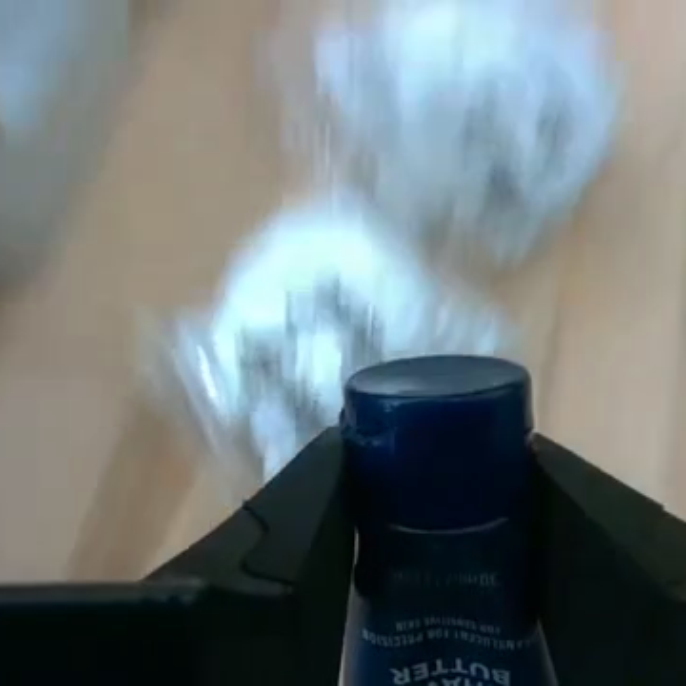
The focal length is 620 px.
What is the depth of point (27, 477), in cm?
19.2
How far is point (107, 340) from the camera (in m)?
0.206
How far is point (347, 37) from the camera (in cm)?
22.4
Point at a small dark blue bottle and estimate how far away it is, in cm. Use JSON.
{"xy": [435, 553], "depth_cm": 8.6}
